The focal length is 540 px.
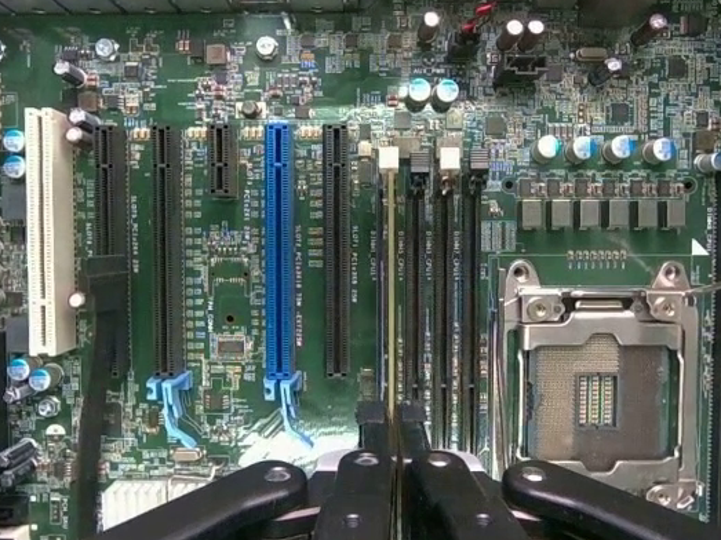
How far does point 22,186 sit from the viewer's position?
0.638 ft

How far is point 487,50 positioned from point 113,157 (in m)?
0.140

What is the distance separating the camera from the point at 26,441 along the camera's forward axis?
0.666ft

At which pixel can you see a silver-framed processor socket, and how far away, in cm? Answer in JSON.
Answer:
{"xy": [600, 389], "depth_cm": 20.0}

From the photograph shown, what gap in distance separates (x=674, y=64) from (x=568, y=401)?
130mm

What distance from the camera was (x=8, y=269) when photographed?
20.0 cm

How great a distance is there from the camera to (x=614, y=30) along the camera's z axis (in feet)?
0.639

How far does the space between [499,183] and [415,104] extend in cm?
4.2

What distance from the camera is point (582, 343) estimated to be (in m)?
0.197

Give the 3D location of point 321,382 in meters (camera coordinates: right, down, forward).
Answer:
(-0.014, 0.042, 0.203)

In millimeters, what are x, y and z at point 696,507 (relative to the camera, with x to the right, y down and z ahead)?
(126, 89, 203)

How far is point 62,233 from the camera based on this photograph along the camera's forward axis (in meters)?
0.192

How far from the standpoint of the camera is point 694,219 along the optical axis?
0.649 feet

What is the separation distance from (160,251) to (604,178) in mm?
163

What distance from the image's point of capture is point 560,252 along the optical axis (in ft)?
0.652
